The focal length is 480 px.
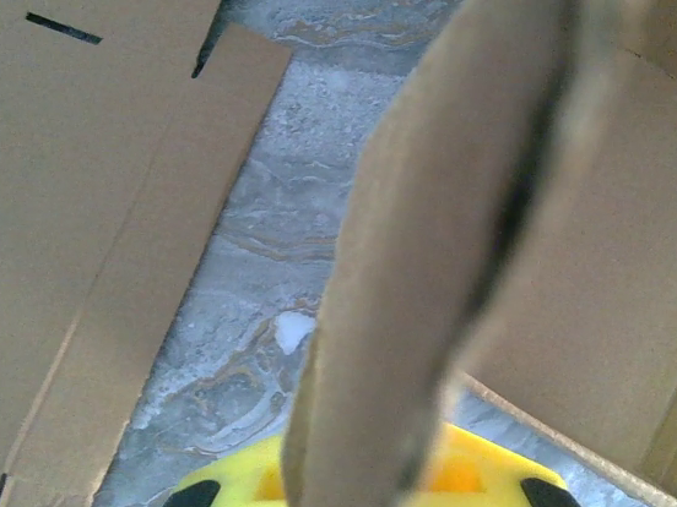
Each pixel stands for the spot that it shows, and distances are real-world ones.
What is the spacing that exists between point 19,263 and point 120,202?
0.171 feet

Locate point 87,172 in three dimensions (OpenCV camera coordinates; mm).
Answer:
(-118, -38, 230)

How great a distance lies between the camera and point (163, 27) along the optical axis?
9.31 inches

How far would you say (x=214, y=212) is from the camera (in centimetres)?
23.2

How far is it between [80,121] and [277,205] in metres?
0.102

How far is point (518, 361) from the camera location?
21.7 centimetres

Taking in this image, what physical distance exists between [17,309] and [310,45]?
18.8cm

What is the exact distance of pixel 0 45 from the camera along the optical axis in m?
0.241

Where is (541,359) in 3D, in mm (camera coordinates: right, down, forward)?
(94, 49, 217)

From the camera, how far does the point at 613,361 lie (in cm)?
21.7

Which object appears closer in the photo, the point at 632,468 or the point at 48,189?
the point at 632,468

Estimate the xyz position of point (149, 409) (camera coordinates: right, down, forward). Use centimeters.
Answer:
(-8.6, 7.1, 22.2)

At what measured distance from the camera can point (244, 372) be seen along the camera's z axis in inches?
8.80

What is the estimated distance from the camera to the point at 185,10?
23.6 cm

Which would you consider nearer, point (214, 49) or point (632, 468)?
point (632, 468)

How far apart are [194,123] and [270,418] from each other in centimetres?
14.4

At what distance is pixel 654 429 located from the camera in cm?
21.2

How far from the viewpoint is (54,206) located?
0.746 feet

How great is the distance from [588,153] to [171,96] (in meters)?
0.208

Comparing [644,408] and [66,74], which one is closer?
[644,408]
